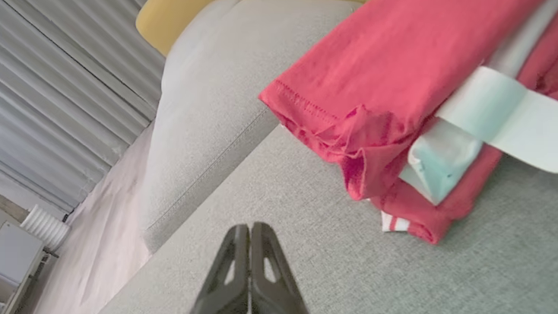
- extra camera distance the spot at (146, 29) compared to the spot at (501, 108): 2.6 metres.
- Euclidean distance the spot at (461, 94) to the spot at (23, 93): 4.0 metres.
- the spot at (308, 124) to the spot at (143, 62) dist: 3.6 metres.
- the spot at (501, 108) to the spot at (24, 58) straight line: 3.9 metres.
